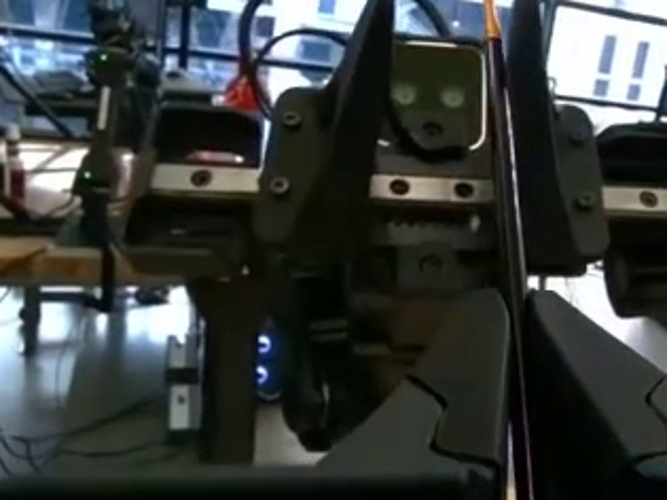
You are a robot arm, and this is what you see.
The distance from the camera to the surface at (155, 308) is 307.4 cm.
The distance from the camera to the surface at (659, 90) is 498.7 cm.
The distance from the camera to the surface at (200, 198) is 21.3 cm.
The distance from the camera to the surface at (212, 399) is 60.6 cm.
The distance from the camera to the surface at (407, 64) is 24.8 cm.
